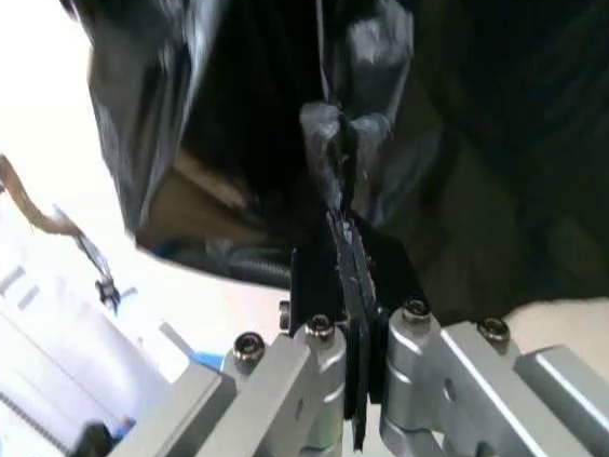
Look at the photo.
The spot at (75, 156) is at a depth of 517mm.
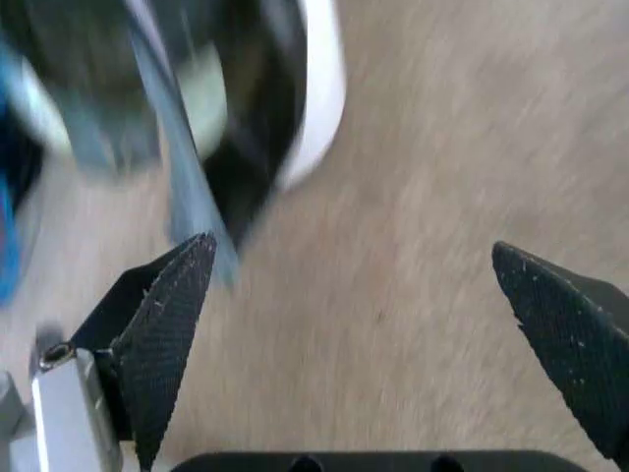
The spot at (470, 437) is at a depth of 289mm.
